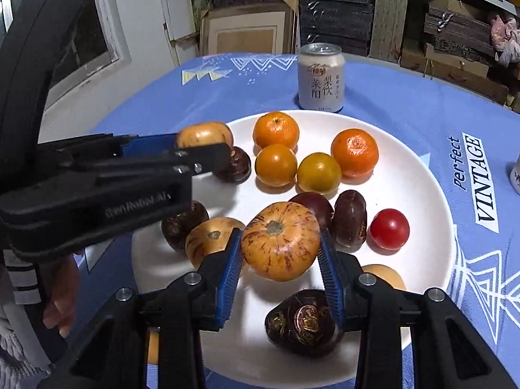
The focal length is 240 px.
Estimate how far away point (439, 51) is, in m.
0.84
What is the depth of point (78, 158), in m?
0.11
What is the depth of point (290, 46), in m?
1.14
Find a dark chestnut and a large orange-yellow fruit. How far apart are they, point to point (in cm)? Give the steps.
Dark chestnut: pixel (302, 325), depth: about 11.2 cm
Large orange-yellow fruit: pixel (280, 242), depth: about 10.8 cm
Offset across the image: about 5.3 cm
Depth offset = 11.2 - 10.8 = 0.4 cm
Total distance = sqrt(offset across the image^2 + depth offset^2) = sqrt(5.3^2 + 0.4^2) = 5.3 cm
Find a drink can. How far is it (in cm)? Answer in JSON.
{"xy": [321, 63], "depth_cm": 26.7}
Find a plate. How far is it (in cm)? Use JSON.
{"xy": [242, 353], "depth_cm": 11.4}
